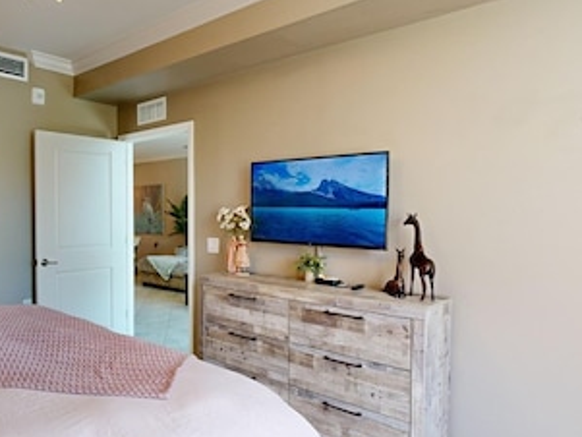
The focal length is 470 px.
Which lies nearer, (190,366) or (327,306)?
(190,366)

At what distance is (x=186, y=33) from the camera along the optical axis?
3003 mm

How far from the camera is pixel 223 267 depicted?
3533 mm

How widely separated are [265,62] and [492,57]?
1343mm

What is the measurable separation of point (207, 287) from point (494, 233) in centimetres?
160

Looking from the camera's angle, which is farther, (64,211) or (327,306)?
(64,211)

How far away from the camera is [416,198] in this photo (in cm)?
277

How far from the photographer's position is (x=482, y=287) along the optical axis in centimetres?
262

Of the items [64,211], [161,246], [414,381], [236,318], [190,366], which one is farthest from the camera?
[161,246]

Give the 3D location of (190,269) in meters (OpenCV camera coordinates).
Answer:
(-0.84, 0.41, 3.71)

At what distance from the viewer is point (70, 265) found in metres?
3.68

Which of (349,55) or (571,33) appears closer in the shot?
(571,33)

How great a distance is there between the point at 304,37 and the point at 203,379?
6.91 feet

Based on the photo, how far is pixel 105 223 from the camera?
3.97 metres

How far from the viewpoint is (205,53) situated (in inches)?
115

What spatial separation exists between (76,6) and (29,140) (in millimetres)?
1337

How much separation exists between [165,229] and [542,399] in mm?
6828

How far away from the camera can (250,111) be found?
336 cm

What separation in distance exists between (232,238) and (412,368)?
1.51m

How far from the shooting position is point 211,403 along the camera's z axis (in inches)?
50.3

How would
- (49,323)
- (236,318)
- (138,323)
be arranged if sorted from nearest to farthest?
(49,323)
(236,318)
(138,323)

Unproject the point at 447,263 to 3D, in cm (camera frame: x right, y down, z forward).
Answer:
(76, 24, 269)

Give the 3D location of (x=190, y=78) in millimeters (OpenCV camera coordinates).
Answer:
(-779, -1049, 3441)
